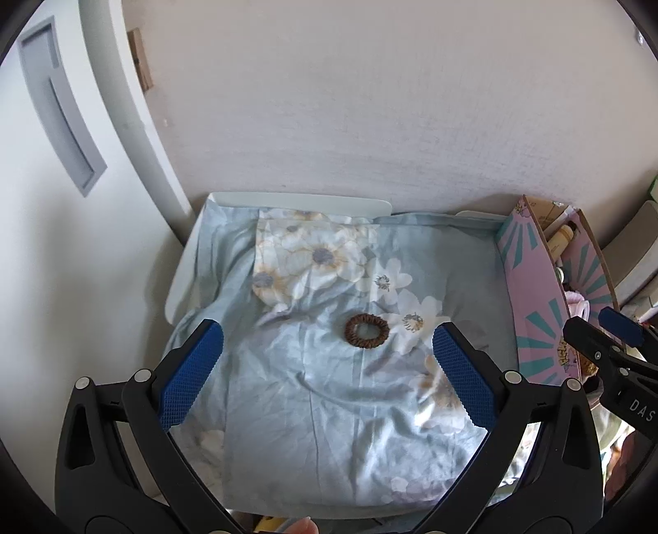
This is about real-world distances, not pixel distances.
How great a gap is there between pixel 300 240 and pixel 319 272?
0.173ft

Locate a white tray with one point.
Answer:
(300, 202)

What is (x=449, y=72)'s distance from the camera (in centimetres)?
17.2

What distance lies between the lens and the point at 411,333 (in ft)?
0.904

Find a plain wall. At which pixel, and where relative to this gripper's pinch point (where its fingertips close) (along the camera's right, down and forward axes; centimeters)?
[370,103], offset (4.3, -19.1, 8.3)

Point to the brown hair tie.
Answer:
[366, 331]

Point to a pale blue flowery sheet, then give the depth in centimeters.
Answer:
[329, 411], 22.8 centimeters

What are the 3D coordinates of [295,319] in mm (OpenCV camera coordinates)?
(-35, 64, 278)

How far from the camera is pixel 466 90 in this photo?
7.30 inches

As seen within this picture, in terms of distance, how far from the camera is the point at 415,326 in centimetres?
28.0

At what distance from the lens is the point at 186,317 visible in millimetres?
276

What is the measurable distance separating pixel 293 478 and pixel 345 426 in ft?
0.265

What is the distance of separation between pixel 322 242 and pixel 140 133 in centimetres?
27.8

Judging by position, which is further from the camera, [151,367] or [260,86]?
[151,367]

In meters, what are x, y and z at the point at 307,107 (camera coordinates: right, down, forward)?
(-0.019, -0.155, 0.222)

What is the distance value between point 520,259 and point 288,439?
1.215 ft

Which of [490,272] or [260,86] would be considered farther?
[490,272]

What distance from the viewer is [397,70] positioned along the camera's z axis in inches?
7.06

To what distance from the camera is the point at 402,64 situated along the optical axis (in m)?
0.173

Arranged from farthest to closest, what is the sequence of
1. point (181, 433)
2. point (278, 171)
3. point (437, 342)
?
point (278, 171), point (181, 433), point (437, 342)

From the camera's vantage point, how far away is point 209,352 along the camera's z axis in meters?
0.094
